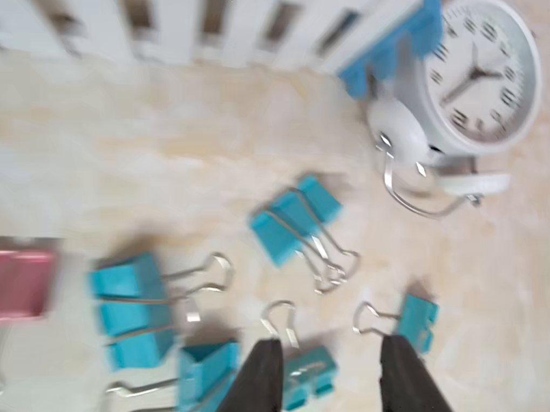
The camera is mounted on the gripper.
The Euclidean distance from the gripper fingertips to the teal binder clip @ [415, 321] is 183 millimetres.
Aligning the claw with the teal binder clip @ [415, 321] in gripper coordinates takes 61 millimetres right and 122 millimetres down.
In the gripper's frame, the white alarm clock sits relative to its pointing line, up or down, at 7 millimetres up.
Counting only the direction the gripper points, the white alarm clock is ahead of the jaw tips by 174 millimetres.
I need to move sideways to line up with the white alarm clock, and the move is 88 millimetres right.
